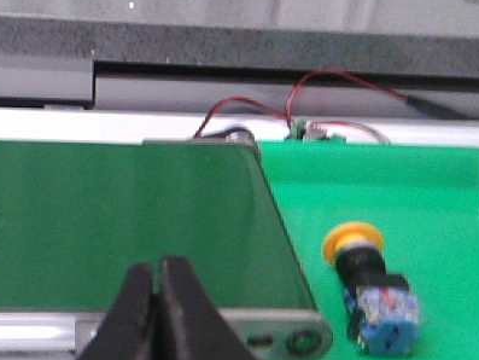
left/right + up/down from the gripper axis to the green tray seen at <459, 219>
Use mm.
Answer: right 227, then down 142
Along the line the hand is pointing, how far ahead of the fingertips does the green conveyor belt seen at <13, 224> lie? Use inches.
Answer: 7.1
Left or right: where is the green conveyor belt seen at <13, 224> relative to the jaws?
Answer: left
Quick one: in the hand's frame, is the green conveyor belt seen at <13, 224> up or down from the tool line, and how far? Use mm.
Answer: down 78
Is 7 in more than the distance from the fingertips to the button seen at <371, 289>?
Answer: No
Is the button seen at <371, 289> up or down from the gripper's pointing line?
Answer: down
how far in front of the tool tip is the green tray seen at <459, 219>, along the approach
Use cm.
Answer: 31.0
